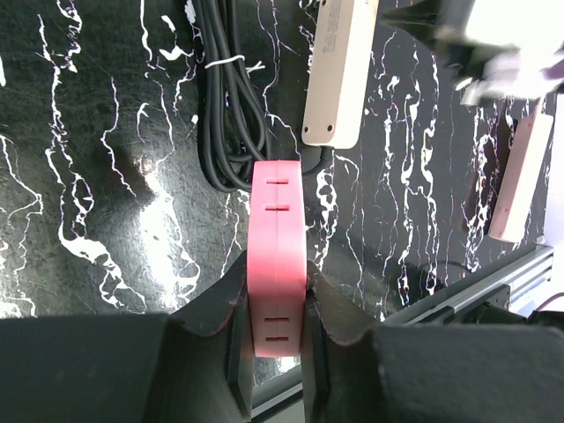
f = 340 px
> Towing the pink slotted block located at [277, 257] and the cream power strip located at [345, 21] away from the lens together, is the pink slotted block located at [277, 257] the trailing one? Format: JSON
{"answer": "yes"}
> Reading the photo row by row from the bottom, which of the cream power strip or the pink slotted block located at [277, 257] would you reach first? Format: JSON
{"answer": "the pink slotted block"}
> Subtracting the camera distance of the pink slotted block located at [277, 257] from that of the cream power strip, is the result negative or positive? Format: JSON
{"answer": "positive"}
